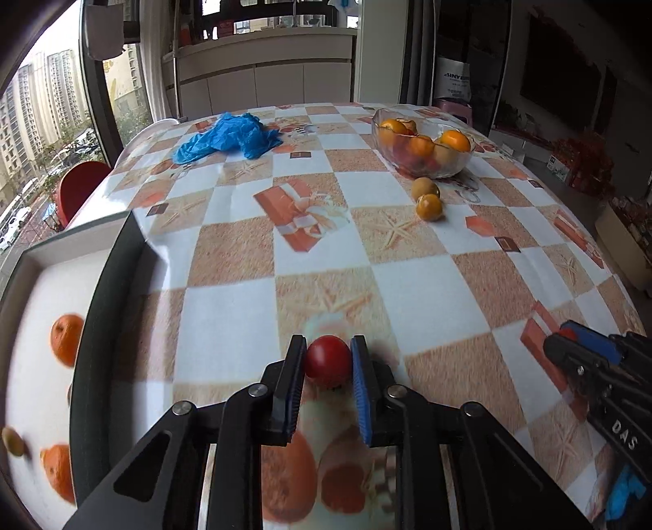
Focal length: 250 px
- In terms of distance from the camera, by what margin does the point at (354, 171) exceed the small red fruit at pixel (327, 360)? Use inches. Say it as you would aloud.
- Six inches.
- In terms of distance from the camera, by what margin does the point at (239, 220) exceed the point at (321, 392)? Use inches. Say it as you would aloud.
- Three inches.
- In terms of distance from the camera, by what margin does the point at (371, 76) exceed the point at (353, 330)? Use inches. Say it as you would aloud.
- Thirty-seven inches.
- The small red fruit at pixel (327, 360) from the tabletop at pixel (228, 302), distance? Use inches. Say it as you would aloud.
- Three inches.
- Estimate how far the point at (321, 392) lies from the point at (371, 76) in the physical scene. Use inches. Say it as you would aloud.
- Sixty-two inches.
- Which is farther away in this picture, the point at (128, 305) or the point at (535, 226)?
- The point at (535, 226).
